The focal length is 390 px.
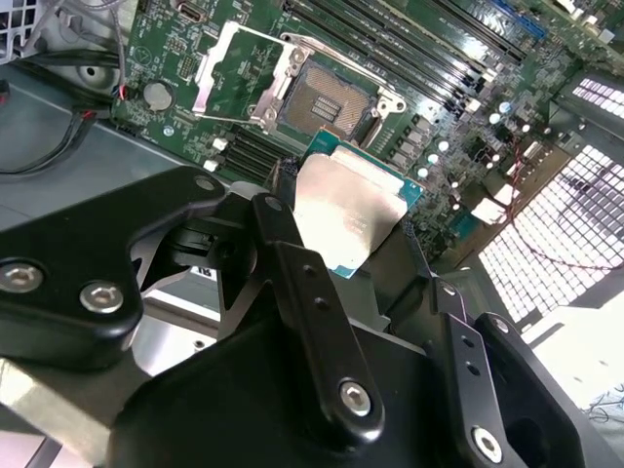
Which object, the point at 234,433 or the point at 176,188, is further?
the point at 176,188

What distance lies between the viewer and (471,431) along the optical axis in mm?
69

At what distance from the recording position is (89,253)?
0.069m

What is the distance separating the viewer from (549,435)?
8.8cm

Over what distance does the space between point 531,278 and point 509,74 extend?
14.4cm

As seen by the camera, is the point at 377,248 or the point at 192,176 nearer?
the point at 192,176

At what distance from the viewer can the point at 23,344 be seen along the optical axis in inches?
2.24

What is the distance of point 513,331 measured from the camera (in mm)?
116

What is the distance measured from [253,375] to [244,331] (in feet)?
0.035

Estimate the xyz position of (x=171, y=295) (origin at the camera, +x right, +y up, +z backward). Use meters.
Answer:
(-0.071, -0.033, -0.196)

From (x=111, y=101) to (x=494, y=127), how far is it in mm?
297

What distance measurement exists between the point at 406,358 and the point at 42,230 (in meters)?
0.080

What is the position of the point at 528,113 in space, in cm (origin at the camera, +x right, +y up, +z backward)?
(16.4, 8.8, -28.8)

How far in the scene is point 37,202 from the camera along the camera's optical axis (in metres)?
0.210

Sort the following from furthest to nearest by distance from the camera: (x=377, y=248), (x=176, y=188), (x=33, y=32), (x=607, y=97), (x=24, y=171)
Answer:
(x=33, y=32)
(x=607, y=97)
(x=24, y=171)
(x=377, y=248)
(x=176, y=188)

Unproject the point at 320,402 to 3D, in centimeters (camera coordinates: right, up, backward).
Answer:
(0.2, -2.7, -6.0)

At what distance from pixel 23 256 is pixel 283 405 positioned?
0.049 m

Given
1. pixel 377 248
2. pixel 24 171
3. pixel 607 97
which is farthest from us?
pixel 607 97

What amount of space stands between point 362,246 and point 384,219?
16 mm

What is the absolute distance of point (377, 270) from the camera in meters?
0.157

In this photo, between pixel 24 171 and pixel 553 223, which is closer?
pixel 24 171

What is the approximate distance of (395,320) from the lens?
13.2 cm

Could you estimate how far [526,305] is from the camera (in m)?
0.256
